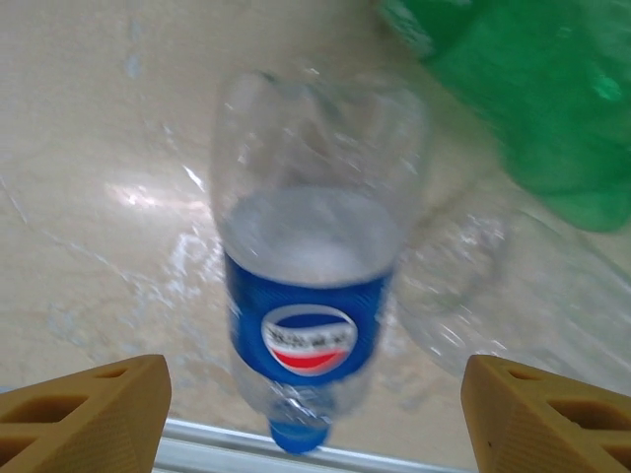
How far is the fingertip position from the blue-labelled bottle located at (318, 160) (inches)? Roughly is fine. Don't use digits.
two inches
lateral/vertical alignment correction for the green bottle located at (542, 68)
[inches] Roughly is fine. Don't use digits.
right: two inches, then up: three inches
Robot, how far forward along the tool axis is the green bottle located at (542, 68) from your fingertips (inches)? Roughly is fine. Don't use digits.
one inch
